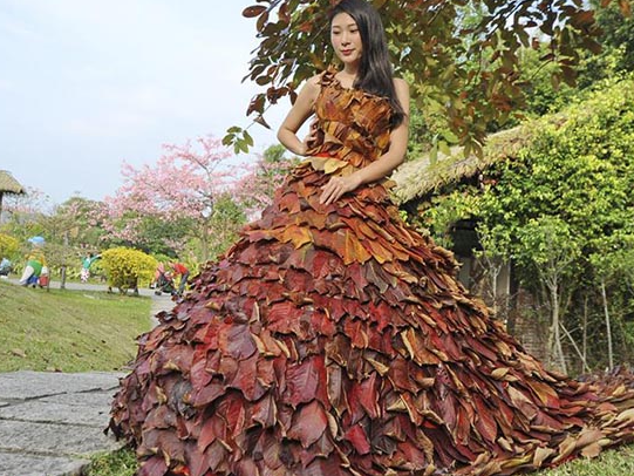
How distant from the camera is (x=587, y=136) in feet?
28.6

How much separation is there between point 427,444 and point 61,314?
8036 millimetres

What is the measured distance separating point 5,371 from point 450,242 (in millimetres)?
6491

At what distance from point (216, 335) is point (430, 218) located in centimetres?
712

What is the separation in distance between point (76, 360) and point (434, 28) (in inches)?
192

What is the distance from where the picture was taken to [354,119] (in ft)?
8.54

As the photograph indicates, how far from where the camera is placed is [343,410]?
6.45 ft

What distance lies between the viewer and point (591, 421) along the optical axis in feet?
8.00

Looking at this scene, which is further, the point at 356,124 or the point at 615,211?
the point at 615,211

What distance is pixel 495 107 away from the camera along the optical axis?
4642mm

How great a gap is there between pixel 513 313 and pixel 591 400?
7.81 meters

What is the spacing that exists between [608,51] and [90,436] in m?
19.0

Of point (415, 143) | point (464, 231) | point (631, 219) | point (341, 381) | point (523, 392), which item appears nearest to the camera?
point (341, 381)

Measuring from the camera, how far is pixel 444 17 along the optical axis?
484 cm

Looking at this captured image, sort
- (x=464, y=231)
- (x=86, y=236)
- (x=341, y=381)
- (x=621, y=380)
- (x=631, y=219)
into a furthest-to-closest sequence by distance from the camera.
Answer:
(x=86, y=236)
(x=464, y=231)
(x=631, y=219)
(x=621, y=380)
(x=341, y=381)

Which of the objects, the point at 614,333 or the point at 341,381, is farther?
the point at 614,333

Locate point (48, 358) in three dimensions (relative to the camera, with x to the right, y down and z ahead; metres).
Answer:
(-2.61, 1.17, 5.76)

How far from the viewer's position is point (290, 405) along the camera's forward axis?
1.94 m

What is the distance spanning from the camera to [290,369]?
2.01m

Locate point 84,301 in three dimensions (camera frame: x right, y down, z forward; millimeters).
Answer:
(-5366, 1483, 13673)

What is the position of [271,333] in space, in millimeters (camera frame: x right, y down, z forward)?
(-162, 341, 2075)

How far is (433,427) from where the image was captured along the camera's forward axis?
2.09 metres

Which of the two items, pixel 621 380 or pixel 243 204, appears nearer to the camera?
pixel 621 380
